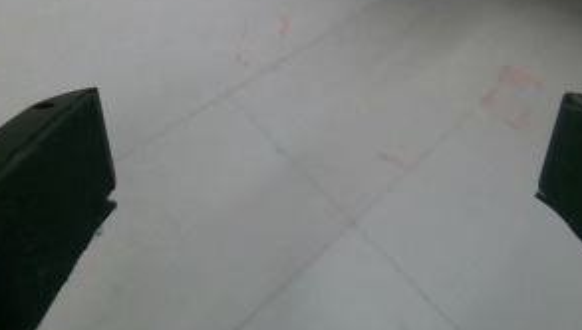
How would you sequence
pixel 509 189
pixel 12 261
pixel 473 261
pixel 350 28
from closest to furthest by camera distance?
pixel 12 261 < pixel 473 261 < pixel 509 189 < pixel 350 28

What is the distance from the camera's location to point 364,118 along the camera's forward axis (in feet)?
0.754

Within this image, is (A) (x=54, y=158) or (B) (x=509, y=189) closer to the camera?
(A) (x=54, y=158)

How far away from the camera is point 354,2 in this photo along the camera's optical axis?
0.274 m

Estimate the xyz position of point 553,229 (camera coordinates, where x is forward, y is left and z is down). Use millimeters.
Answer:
(213, -131, 32)

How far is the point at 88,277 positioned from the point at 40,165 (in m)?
0.121

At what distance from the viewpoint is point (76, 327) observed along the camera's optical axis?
164mm

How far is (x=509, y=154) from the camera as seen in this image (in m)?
0.232

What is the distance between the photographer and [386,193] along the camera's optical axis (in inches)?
8.27

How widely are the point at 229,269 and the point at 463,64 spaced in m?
0.186

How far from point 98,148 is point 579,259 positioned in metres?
0.222

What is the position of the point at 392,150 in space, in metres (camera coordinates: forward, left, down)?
(0.223, -0.053, -0.008)

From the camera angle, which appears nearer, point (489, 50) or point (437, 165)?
point (437, 165)

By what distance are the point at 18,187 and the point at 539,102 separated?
27.2 cm

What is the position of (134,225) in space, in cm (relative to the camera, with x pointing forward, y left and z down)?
(18.5, 6.6, 2.5)

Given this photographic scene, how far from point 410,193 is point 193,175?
10.4 cm

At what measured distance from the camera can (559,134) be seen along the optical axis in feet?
0.269

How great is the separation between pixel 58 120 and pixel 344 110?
174mm

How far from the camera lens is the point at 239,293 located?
0.584 feet

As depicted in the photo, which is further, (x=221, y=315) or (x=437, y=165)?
(x=437, y=165)

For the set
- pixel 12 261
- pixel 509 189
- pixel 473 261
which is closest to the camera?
pixel 12 261

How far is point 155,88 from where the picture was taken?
22.1 centimetres

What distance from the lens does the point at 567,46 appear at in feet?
0.929
